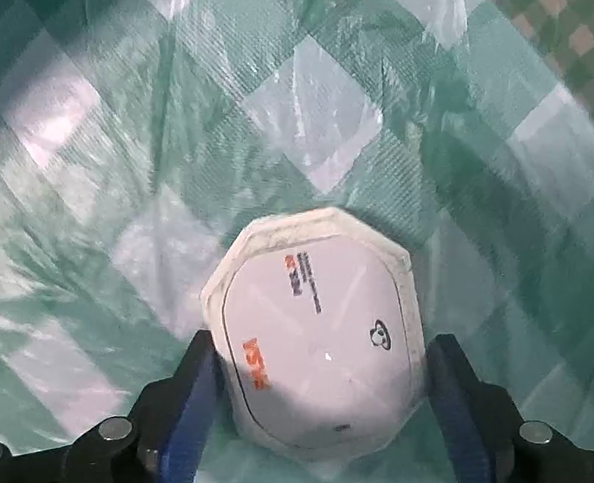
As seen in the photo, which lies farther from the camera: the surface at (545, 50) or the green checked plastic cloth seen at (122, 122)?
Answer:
The surface at (545, 50).
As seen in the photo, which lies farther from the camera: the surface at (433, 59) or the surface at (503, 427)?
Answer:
The surface at (433, 59).
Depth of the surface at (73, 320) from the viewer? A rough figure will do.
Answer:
13 centimetres.
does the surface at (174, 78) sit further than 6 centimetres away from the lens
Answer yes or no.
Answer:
Yes.
